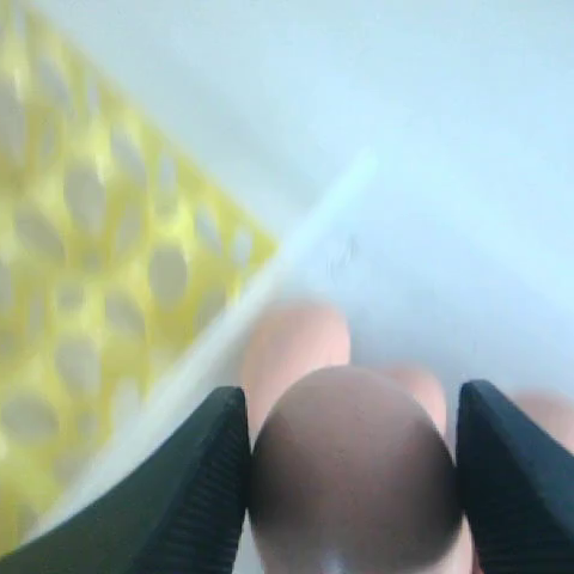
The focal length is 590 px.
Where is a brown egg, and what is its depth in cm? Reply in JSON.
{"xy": [354, 484], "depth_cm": 10.1}
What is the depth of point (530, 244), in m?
0.32
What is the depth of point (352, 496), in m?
0.10
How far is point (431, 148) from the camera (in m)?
0.32
